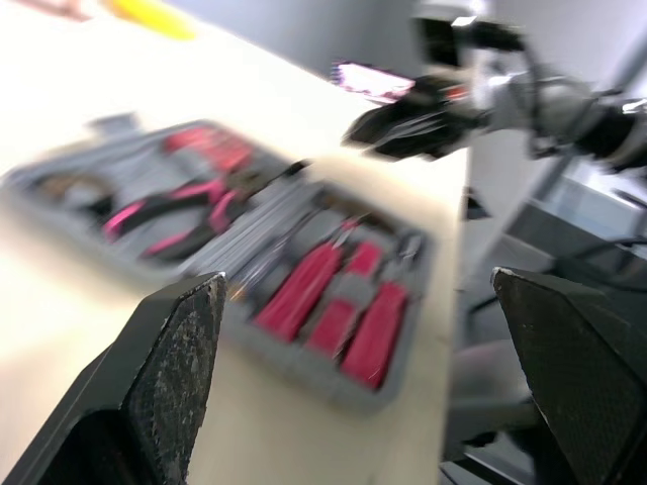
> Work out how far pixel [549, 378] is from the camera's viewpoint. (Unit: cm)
8.0 cm, roughly.
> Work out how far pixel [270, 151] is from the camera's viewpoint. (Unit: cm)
35.5 cm, roughly.
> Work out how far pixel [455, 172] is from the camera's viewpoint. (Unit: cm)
56.2 cm, roughly.
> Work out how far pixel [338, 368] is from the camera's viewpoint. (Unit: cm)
18.1 cm, roughly.
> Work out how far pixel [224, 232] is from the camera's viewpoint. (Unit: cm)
23.4 cm, roughly.
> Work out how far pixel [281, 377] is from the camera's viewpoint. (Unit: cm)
18.3 cm, roughly.
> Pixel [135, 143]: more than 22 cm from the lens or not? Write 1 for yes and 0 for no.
1
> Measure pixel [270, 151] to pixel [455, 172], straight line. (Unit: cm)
roughly 31.1 cm
